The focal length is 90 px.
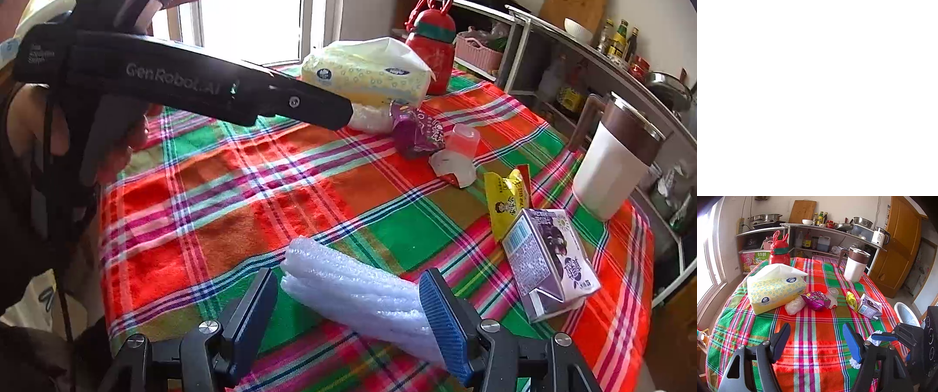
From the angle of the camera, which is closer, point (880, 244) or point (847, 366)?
point (847, 366)

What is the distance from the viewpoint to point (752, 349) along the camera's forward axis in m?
0.064

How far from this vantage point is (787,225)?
656 mm

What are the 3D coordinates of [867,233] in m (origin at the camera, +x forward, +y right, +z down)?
(0.815, 0.646, -0.835)

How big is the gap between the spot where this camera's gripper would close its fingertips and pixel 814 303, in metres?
0.069

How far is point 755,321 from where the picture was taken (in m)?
0.166

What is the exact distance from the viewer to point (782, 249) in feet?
0.818

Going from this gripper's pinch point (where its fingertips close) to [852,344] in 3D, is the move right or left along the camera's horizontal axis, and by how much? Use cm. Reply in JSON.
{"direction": "right", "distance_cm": 3.7}

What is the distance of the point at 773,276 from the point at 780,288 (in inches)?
1.63

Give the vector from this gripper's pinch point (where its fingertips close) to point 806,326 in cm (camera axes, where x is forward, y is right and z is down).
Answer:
(5.7, -2.0, 2.0)

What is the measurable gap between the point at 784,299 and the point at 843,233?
878 mm

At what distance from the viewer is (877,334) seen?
146mm

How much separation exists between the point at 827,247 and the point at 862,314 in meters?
1.100

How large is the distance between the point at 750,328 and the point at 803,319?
12.0cm

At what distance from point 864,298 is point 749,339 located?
0.956ft

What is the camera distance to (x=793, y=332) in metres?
0.171

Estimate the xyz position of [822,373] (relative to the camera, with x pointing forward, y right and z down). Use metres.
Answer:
(0.119, 0.011, 0.123)

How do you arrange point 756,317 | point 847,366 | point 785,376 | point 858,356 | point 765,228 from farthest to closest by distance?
point 765,228
point 756,317
point 847,366
point 785,376
point 858,356

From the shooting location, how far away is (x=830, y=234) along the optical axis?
1040 millimetres

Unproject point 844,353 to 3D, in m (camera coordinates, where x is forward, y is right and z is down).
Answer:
(0.154, 0.057, 0.105)

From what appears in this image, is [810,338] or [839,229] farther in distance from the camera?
[839,229]

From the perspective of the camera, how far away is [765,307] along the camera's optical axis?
0.175m

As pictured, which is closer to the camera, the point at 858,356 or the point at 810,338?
the point at 858,356

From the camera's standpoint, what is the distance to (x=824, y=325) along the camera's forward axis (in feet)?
0.644

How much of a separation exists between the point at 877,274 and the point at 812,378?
1.436 m

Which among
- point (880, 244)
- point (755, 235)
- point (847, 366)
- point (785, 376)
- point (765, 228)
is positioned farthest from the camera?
point (755, 235)

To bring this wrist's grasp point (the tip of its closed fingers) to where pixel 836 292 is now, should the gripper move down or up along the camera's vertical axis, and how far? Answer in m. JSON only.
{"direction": "up", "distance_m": 0.053}
